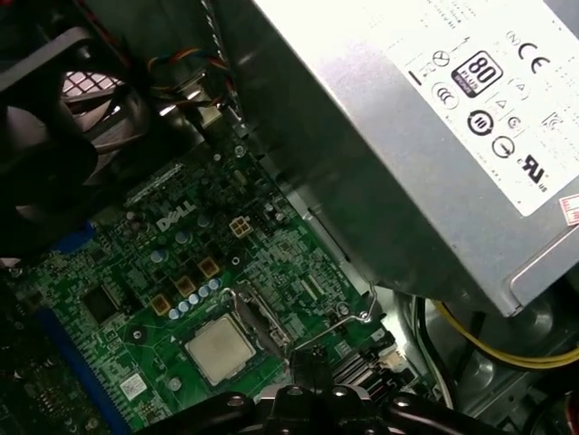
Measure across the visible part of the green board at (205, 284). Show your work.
Physical size ~ 15.8 cm
Edge pixels: (95, 372), (297, 213)
Apparent size = sqrt((297 - 95)**2 + (372 - 213)**2) = 257 px
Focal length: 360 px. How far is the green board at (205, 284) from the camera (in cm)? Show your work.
Depth = focal length * physical size / apparent size = 360 * 15.8 / 257 = 22.1 cm
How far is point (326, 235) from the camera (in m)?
0.23
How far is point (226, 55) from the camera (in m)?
0.16
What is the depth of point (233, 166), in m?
0.23
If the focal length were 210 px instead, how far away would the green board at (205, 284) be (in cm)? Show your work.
Depth = focal length * physical size / apparent size = 210 * 15.8 / 257 = 12.9 cm
